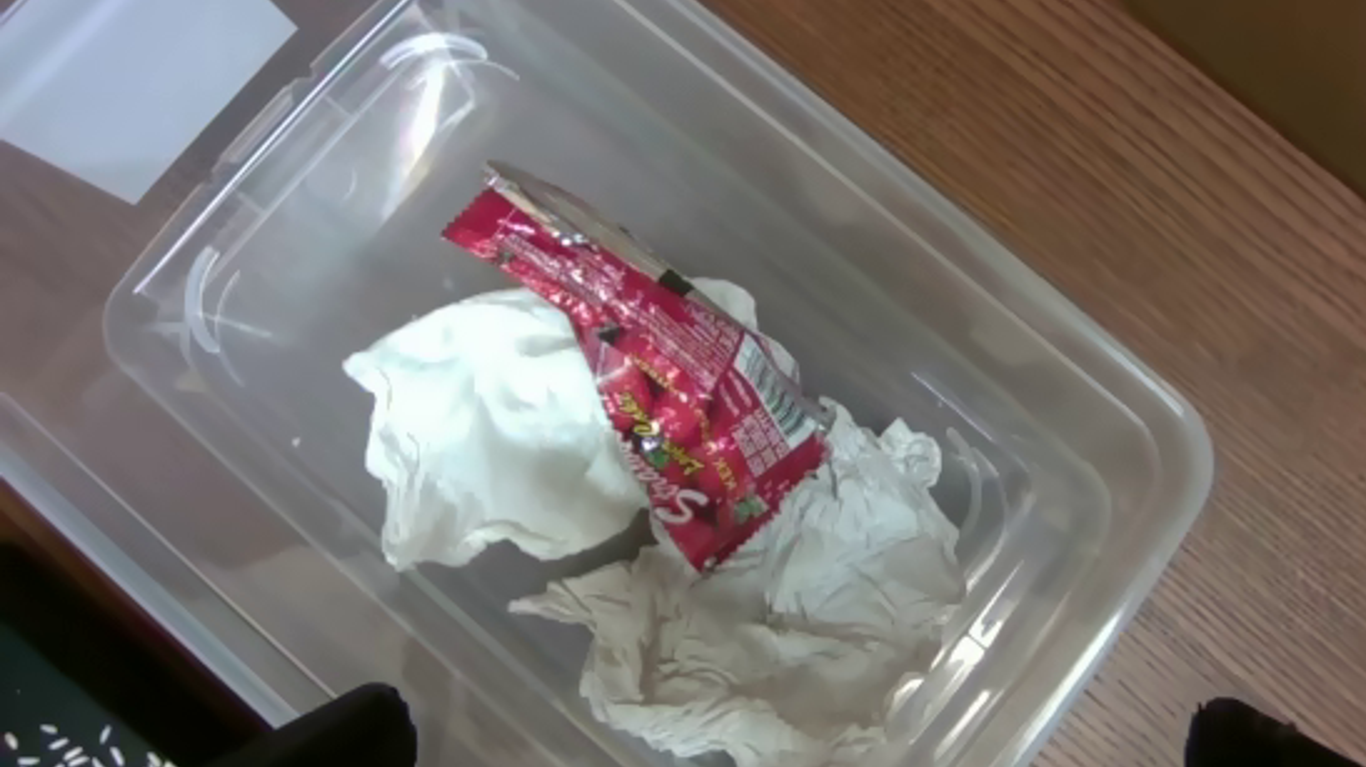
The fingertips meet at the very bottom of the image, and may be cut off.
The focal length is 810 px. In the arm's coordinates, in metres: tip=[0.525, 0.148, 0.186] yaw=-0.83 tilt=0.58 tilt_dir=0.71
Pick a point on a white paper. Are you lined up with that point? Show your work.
White paper: pixel (126, 63)
Spot straight below the gripper: (789, 615)
Gap right in the image: about -0.200 m
Gap up in the image: about 0.164 m
Image right, in the arm's axes = (cos(yaw), sin(yaw)) = (cos(-0.83), sin(-0.83)) = (0.675, -0.738)
Image up, in the arm's axes = (-sin(yaw), cos(yaw)) = (0.738, 0.675)
Move = gap right * image right + gap up * image up = -0.200 * (0.675, -0.738) + 0.164 * (0.738, 0.675) = (-0.014, 0.258) m
Goal = tip + move = (0.525, 0.148) + (-0.014, 0.258) = (0.511, 0.406) m
Length of the move = sqrt((-0.014)^2 + 0.258^2) = 0.258 m
Lined up (within 0.02 m)? 0.258 >= 0.02, so no
